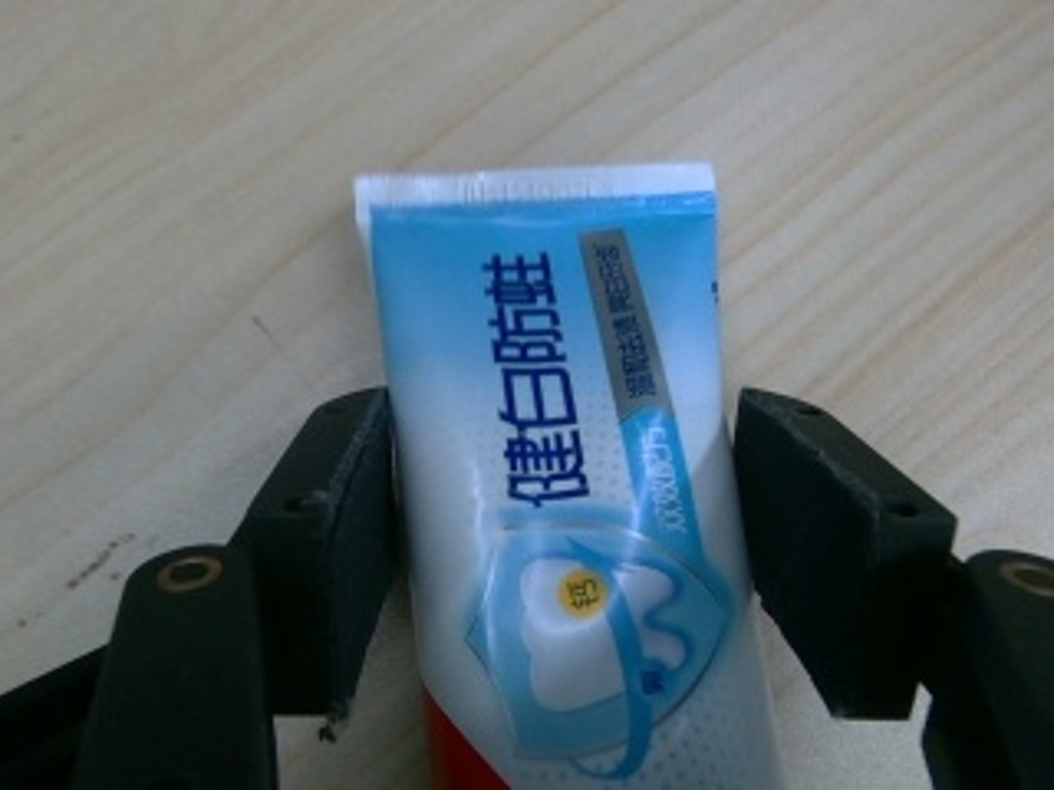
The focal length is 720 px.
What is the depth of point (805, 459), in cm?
7.8
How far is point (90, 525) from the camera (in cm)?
11.3
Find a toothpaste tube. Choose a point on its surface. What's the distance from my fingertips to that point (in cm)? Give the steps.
Where the fingertips would meet: at (561, 442), depth ≈ 11.4 cm
Toothpaste tube: at (545, 268), depth ≈ 9.1 cm
Forward = object depth − fingertip depth = 9.1 − 11.4 = -2.3 cm
Right of the fingertips ≈ -0.4 cm
Down from the fingertips ≈ -2.4 cm
Distance = √(forward² + right² + down²) = √((-2.3)² + (-0.4)² + (-2.4)²) = 3.3 cm
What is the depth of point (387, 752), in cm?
10.3
